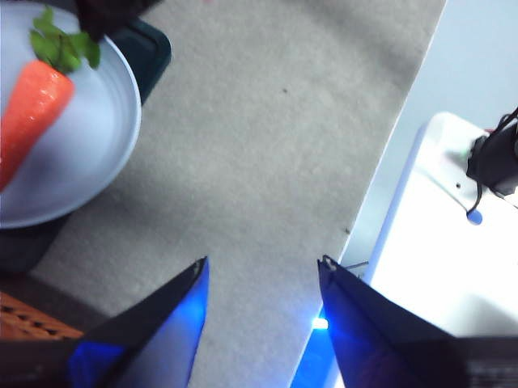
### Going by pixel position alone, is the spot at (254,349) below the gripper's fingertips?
yes

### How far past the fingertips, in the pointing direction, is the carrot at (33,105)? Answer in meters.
0.189 meters

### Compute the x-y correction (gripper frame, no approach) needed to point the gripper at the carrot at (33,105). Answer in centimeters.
left 18.6 centimeters, up 3.5 centimeters

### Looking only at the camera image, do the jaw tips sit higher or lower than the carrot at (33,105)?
lower

